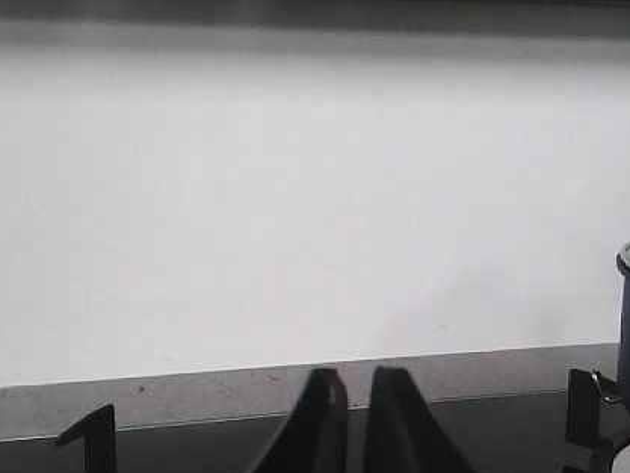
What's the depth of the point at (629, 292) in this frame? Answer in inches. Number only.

16

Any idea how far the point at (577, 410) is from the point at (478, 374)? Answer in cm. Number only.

16

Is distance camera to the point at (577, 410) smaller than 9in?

No

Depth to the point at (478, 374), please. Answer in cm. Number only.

62

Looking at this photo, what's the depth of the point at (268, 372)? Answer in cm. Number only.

62

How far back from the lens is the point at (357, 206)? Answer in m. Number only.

0.61

